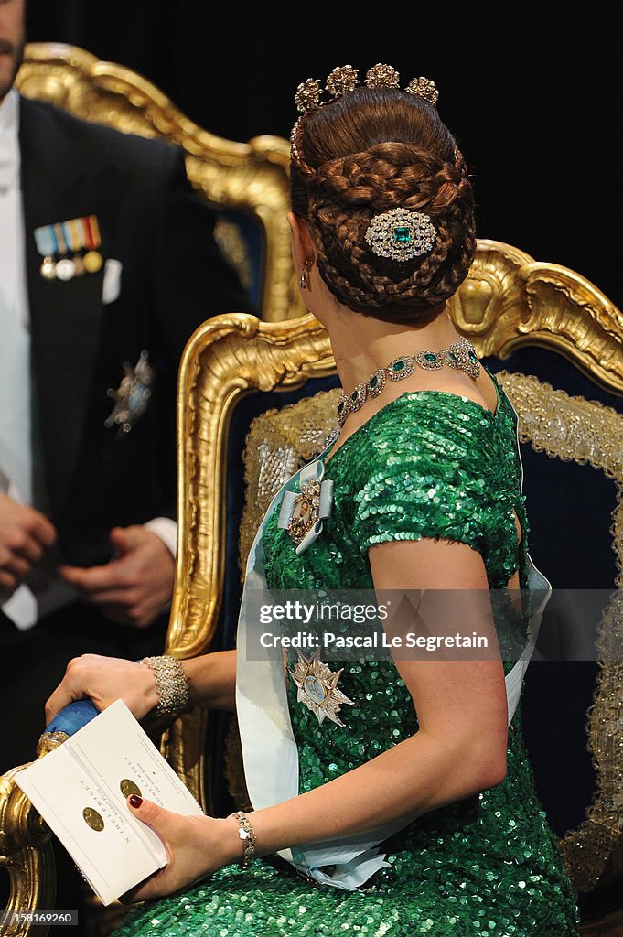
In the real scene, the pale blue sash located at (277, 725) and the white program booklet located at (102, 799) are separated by 0.22m, point to point.
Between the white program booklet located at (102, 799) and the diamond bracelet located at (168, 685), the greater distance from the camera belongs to the diamond bracelet.
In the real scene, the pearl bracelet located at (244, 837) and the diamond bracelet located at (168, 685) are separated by 0.33m, point to point.
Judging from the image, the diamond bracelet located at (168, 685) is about 0.06m long.
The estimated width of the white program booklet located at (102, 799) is 0.16m.
